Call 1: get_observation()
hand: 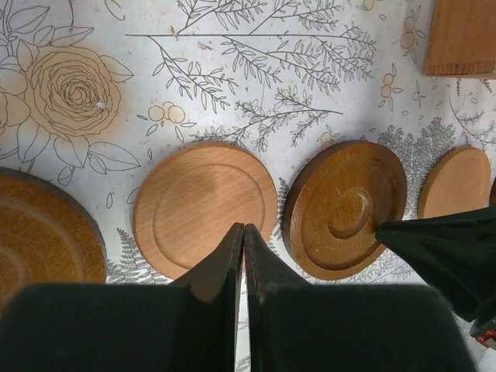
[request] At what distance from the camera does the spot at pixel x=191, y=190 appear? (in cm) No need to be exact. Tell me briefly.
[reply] 17 cm, roughly.
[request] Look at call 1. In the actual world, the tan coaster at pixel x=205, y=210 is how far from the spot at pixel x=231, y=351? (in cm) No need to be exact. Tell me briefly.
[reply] Looks like 12 cm.
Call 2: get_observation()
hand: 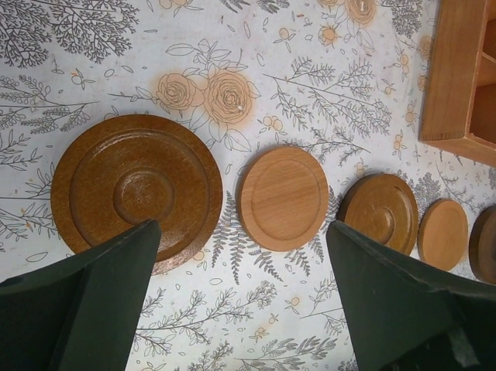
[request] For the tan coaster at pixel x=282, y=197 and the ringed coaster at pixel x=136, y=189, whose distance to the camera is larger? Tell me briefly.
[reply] The tan coaster.
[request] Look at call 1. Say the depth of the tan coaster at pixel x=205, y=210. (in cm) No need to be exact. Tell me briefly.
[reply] 18 cm or so.
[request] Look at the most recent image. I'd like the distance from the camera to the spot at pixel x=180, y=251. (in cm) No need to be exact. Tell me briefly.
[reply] 21 cm or so.
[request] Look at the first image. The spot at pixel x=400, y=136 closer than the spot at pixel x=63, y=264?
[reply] No
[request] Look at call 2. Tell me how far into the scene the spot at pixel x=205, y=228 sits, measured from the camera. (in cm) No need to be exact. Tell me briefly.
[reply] I'd say 22 cm.
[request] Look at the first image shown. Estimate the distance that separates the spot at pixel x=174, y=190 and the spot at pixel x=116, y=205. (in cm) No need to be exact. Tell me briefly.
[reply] I'd say 3 cm.
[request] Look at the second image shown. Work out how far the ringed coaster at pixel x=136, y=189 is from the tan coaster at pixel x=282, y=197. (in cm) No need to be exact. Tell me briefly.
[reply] They're about 12 cm apart.
